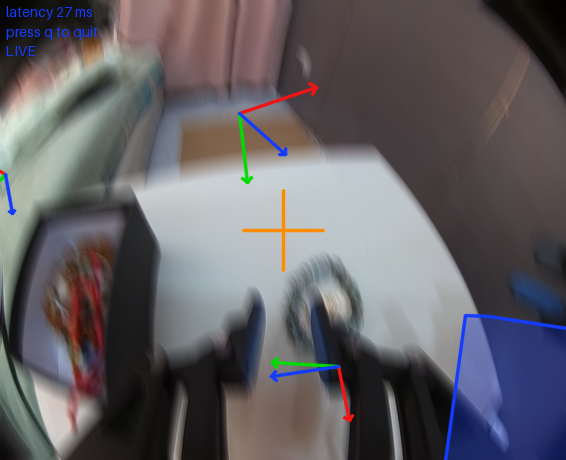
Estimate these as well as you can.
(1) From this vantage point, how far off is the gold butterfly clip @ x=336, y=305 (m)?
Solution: 0.149 meters
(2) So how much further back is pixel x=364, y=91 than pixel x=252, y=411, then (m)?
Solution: 0.517 meters
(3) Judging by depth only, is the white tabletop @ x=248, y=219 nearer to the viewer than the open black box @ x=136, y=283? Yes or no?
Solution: no
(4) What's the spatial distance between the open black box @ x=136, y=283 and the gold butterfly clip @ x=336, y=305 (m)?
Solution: 0.134 meters
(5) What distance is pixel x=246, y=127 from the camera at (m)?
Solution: 1.032 meters
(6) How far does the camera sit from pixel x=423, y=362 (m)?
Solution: 0.056 meters
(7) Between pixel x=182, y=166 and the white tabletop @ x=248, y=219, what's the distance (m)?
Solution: 0.829 meters
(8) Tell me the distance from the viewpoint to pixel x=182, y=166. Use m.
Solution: 0.822 meters
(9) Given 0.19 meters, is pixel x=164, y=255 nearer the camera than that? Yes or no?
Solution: yes
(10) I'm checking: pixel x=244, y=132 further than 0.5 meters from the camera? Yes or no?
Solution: yes
